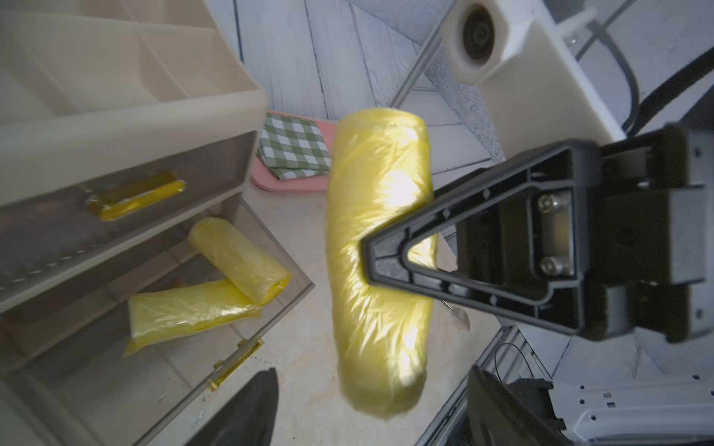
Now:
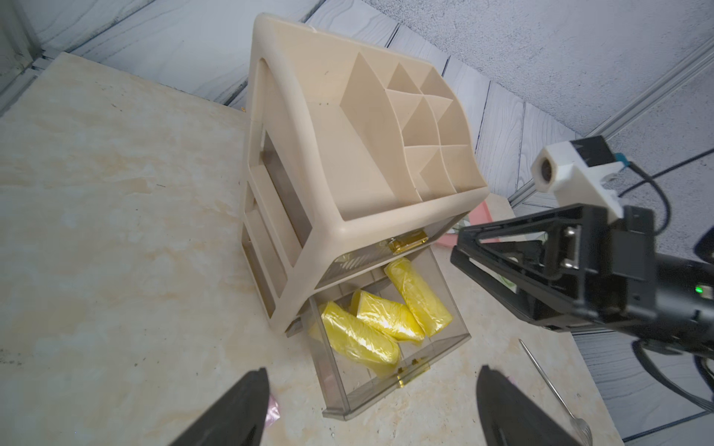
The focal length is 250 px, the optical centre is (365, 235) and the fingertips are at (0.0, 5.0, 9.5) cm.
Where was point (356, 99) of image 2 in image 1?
out of view
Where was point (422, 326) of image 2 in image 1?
[250, 296]
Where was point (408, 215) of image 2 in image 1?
[49, 140]
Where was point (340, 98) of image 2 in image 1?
out of view
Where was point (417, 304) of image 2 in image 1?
[236, 271]
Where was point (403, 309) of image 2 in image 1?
[219, 286]
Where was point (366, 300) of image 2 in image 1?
[144, 307]
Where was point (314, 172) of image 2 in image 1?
out of view
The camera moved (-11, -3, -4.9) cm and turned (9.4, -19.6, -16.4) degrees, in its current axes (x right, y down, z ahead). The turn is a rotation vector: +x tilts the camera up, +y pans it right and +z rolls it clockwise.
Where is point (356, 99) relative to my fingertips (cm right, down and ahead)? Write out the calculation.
Match in image 1: out of view, so can't triangulate
Depth by eye ~ 23.8 cm
Right of the camera ~ -0.9 cm
Down from the camera ~ -12.1 cm
Offset = (right, down, depth) - fingertips = (-0.9, -12.1, 23.8) - (0.0, 5.0, 9.5) = (-0.9, -17.1, 14.3) cm
Would closing now pinch that exact spot? no
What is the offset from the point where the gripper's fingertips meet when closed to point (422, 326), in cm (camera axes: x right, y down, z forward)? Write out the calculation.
Match in image 1: (250, 296)
Lens distortion: small
Without the rotation = (250, 296) rotated by (-9.4, 19.6, 16.4) degrees = (322, 311)
Parallax in x = 322 - 422 = -100 px
Pixels from centre = 322 - 365 = -43 px
Depth = (focal length * move right - pixels from centre * move ahead) / parallax = (250 * (-11) - (-43) * (-4.9)) / (-100) = (-2750 - 210.7) / (-100) = -2960.7 / (-100) = 29.6 cm
Right of the camera ~ 6.7 cm
Down from the camera ~ 10.0 cm
Offset = (right, down, depth) - fingertips = (6.7, 10.0, 29.6) - (0.0, 5.0, 9.5) = (6.7, 5.0, 20.1) cm
Would closing now pinch that exact spot? no
